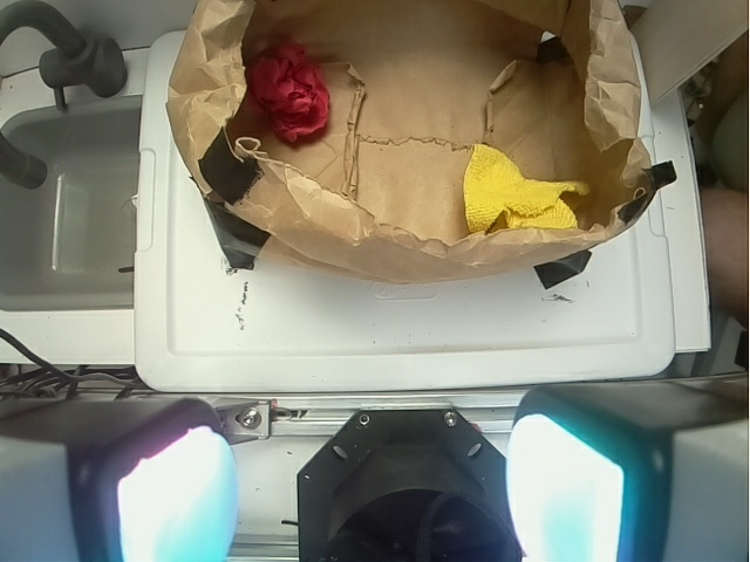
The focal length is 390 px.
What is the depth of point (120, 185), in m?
0.348
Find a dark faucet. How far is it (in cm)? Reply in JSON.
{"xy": [69, 53], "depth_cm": 27.7}
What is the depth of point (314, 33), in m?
0.286
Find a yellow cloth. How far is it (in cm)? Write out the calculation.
Location: (510, 192)
Opposite edges: (463, 183), (575, 223)
Size in the image = sqrt((575 - 463)^2 + (223 - 183)^2) = 119 px
True size: about 7.2 cm
Depth = focal length * true size / size in the image = 390 * 7.2 / 119 = 23.6 cm
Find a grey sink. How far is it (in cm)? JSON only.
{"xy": [65, 223], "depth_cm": 34.8}
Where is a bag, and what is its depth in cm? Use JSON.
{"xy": [387, 246], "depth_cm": 16.2}
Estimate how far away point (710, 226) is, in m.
0.376
